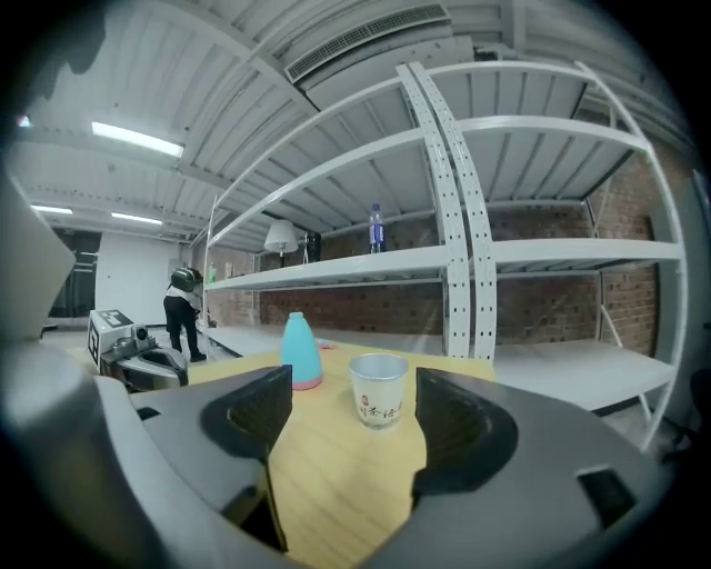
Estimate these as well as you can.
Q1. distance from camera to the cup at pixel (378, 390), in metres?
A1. That's 0.173 m.

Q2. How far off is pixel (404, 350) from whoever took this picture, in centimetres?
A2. Looks like 71.5 cm.

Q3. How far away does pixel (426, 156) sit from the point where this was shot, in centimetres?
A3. Pixel (426, 156) sits about 49.5 cm away.

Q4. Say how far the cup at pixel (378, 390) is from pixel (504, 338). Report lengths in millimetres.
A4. Roughly 977 mm.

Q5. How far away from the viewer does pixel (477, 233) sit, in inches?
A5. Around 13.2 in.

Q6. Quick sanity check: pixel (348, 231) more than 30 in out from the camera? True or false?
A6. true

